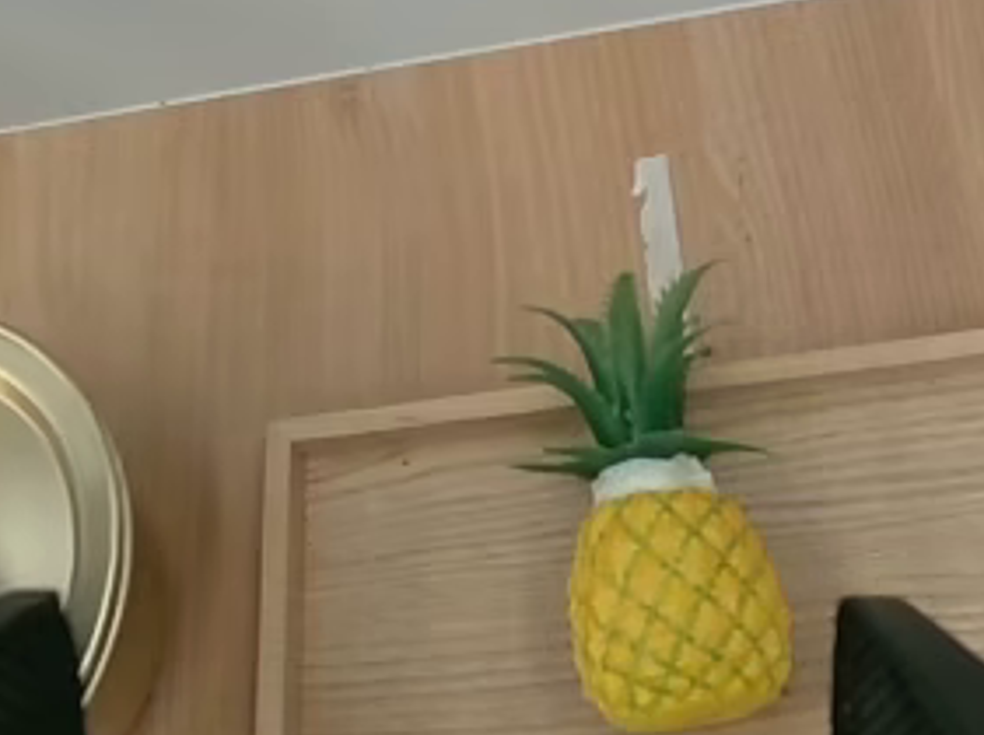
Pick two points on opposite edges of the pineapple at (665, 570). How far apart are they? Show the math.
True size ≈ 11.3 cm
Edges: (604, 319), (703, 723)
Size in the image = √((703 − 604)² + (723 − 319)²) = 416 px
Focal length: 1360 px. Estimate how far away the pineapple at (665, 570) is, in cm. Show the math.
Distance from the camera = focal length × true size ÷ size in the image = 1360 × 11.3 ÷ 416 = 36.9 cm
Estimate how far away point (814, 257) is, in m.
0.452
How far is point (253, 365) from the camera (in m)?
0.467
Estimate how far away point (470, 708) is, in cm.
39.6
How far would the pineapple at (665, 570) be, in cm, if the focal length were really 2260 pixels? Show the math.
Distance from the camera = focal length × true size ÷ size in the image = 2260 × 11.3 ÷ 416 = 61.4 cm
